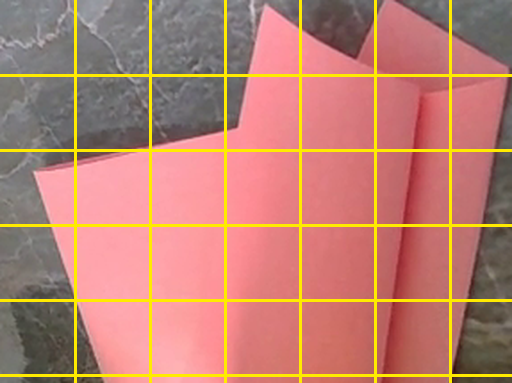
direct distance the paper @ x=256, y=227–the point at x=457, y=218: 26 mm
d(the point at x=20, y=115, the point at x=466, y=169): 78 mm
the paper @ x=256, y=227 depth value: 89 mm
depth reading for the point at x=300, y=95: 80 mm
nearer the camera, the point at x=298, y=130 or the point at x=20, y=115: the point at x=298, y=130
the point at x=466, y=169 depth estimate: 72 mm
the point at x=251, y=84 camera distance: 85 mm
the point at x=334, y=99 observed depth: 77 mm
